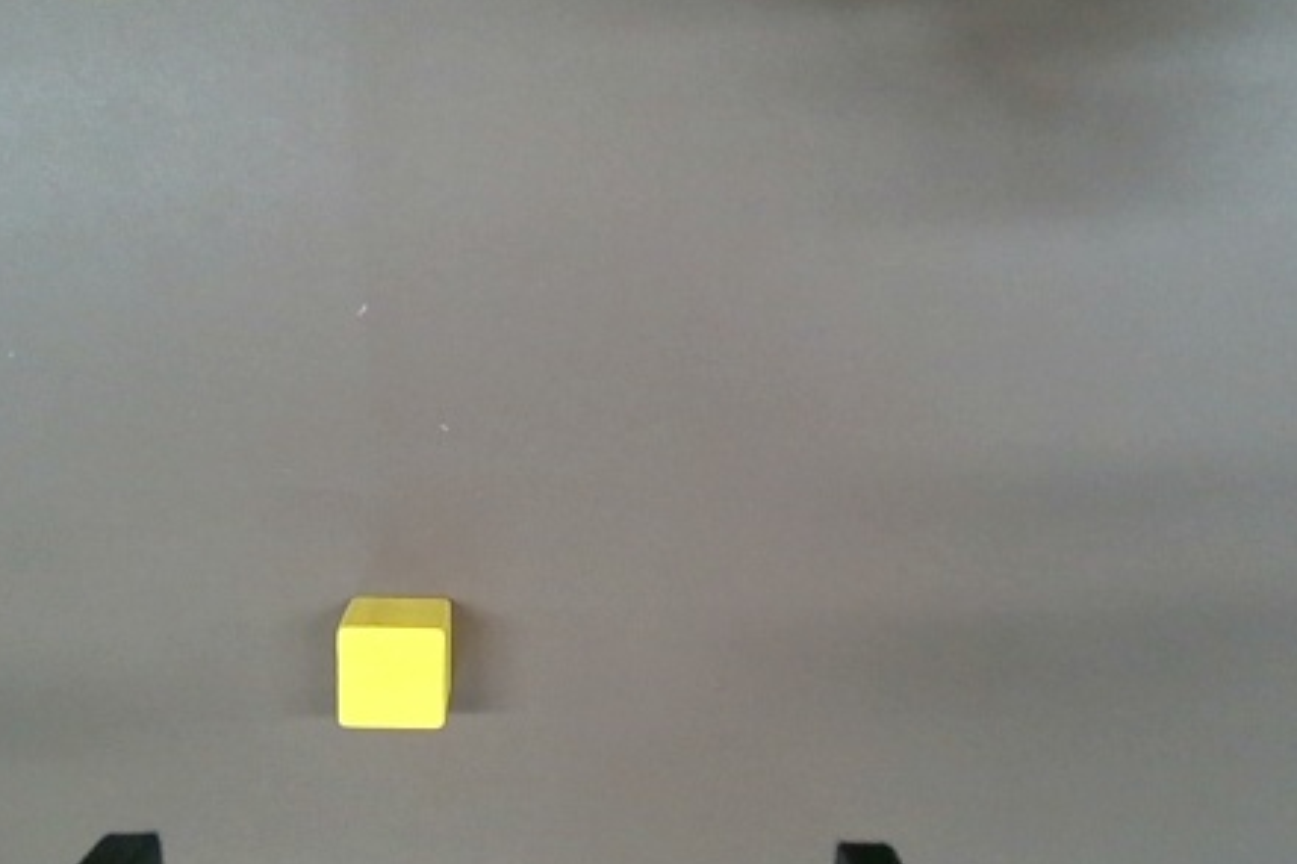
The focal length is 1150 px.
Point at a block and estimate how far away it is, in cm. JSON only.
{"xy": [396, 664], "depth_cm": 52.6}
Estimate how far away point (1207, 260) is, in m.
0.54
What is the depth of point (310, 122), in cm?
52.6
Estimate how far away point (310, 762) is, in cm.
58.7
